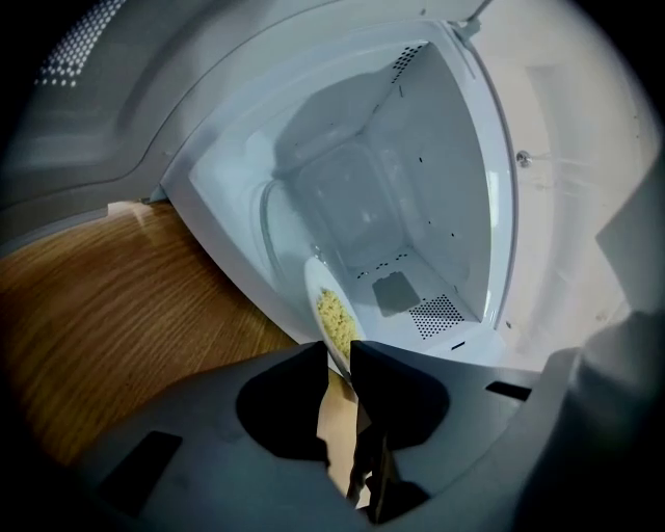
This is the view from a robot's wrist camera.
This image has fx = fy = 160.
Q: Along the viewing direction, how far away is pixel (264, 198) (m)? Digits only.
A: 0.141
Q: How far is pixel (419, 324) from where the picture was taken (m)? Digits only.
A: 0.206
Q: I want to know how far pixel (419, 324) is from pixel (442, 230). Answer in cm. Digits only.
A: 14.8
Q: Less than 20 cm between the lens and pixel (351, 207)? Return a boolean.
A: false
